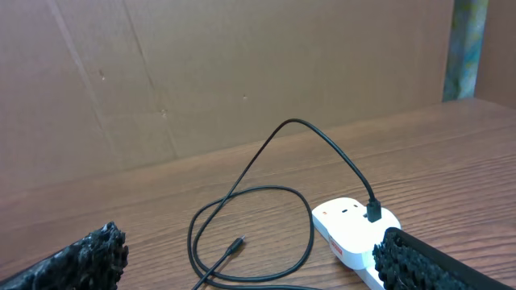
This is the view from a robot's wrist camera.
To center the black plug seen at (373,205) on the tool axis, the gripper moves 11.4 centimeters to the right and 8.9 centimeters down.
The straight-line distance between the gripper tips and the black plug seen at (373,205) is 19.8 centimeters.
